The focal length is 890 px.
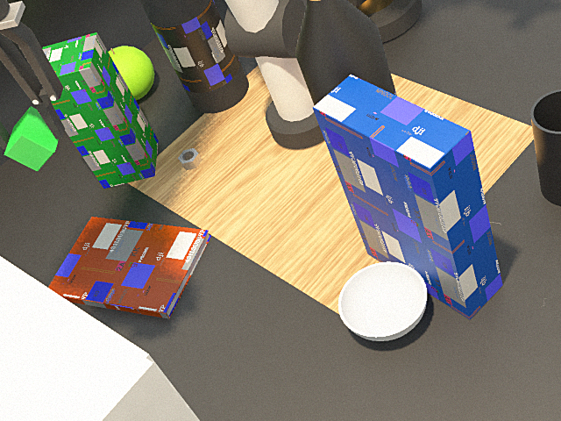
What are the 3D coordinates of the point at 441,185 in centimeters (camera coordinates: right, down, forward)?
(14.0, -2.2, 77.3)

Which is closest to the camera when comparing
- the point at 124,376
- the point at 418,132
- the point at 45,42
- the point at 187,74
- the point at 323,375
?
the point at 124,376

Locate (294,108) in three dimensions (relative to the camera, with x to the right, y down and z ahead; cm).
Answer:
(1.8, -12.9, 113.0)

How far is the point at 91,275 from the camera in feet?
3.642

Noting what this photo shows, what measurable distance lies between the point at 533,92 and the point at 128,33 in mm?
736

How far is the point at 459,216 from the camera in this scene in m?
0.815

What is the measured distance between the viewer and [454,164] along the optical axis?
77.3 cm

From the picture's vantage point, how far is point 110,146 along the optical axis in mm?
1170

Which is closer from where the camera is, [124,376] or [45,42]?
[124,376]

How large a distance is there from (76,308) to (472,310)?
420mm

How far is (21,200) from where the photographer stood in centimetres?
126.8

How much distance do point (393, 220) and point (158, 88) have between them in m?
0.577

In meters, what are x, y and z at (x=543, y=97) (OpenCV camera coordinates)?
(0.276, -0.118, 0.929)

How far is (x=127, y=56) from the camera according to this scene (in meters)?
1.292

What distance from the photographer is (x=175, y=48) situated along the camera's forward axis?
1184mm

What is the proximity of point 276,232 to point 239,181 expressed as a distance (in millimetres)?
112

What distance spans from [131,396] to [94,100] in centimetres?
57.5

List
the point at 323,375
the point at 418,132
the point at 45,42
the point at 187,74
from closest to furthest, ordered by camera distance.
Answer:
1. the point at 418,132
2. the point at 323,375
3. the point at 187,74
4. the point at 45,42

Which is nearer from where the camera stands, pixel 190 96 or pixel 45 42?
pixel 190 96

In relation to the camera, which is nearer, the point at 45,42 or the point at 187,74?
the point at 187,74

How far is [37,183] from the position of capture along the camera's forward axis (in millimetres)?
1282

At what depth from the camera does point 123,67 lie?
50.58 inches

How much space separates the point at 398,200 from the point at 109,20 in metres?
0.824
